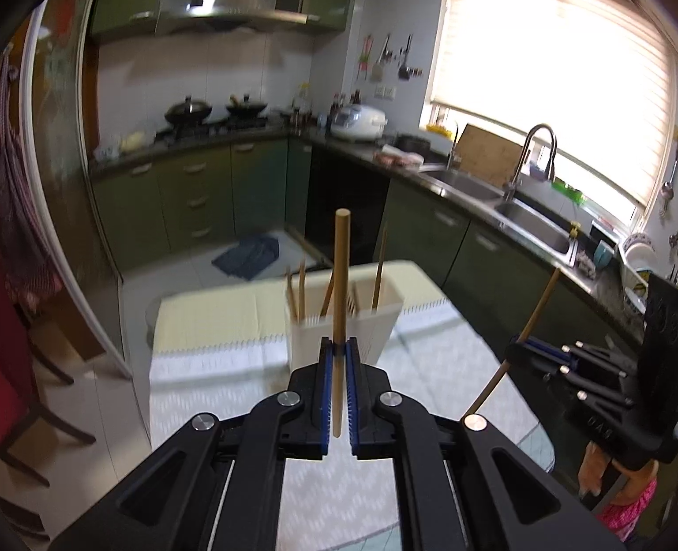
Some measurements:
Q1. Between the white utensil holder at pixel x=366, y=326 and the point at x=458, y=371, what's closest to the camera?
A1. white utensil holder at pixel x=366, y=326

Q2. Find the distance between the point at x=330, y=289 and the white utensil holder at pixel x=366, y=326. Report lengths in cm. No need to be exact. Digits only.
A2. 6

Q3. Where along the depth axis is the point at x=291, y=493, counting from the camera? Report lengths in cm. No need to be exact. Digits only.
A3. 25

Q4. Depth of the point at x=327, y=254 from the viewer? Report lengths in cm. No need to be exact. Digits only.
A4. 170

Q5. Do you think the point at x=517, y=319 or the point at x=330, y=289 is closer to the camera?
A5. point at x=330, y=289

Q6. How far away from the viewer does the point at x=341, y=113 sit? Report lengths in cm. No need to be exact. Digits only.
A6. 138

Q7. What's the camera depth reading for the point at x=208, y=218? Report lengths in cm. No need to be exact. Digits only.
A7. 159

